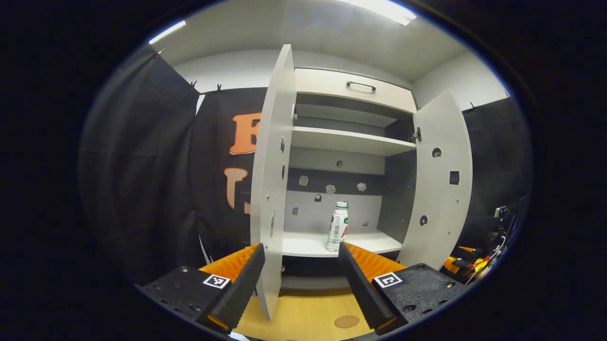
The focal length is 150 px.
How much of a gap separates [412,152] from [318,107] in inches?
17.54

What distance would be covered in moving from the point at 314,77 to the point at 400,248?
2.697 feet

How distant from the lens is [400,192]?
551 millimetres

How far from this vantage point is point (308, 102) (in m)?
0.546

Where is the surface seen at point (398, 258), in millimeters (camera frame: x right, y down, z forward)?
(385, 396, 424)

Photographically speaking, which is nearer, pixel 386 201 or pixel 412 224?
pixel 412 224

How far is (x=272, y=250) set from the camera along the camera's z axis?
0.267 meters

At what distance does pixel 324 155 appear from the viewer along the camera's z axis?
0.717 m

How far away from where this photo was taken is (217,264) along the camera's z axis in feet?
0.274

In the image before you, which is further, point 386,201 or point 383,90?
point 386,201

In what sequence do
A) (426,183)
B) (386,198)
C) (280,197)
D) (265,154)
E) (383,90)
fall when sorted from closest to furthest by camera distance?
1. (265,154)
2. (280,197)
3. (426,183)
4. (383,90)
5. (386,198)

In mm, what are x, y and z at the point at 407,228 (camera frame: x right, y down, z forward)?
(401, 250, 445)

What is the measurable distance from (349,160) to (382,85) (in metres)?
0.439

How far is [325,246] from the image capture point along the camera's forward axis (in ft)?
1.653

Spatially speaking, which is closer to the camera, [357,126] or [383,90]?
[383,90]

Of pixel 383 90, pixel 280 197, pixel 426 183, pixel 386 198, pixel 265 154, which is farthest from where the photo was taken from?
pixel 386 198

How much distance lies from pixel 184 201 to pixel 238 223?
37.4 centimetres

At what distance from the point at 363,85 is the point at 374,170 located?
0.465 meters

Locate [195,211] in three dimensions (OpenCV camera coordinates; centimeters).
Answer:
(-67.0, 28.0, 74.4)

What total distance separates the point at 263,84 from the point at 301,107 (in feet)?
2.038

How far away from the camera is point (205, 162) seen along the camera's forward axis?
2.678 feet

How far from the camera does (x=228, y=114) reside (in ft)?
2.879

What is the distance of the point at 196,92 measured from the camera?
790mm
